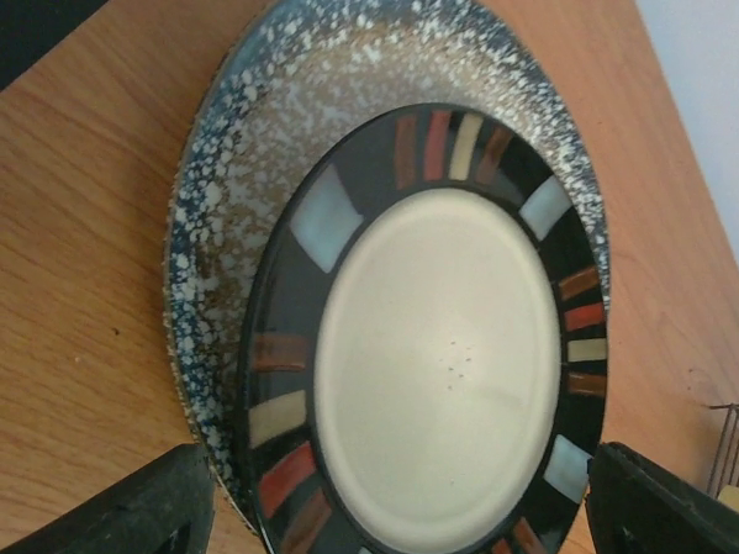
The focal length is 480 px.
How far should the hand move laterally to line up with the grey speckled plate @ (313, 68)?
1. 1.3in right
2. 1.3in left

2

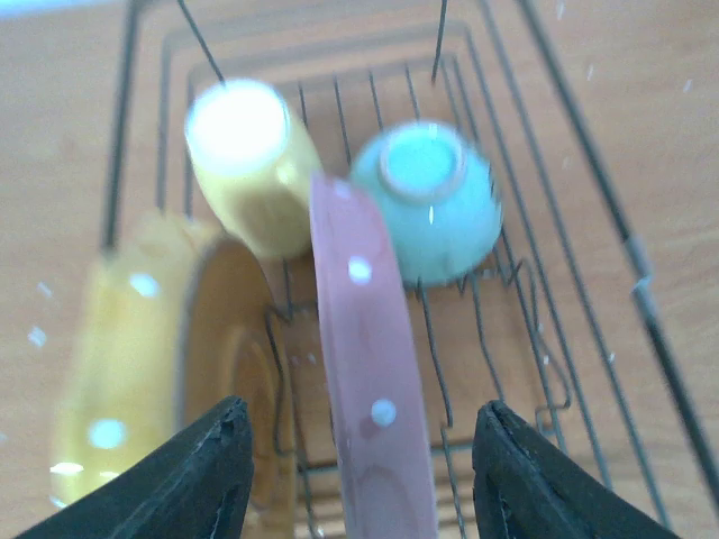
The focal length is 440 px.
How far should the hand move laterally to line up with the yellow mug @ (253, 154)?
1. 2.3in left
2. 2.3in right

1

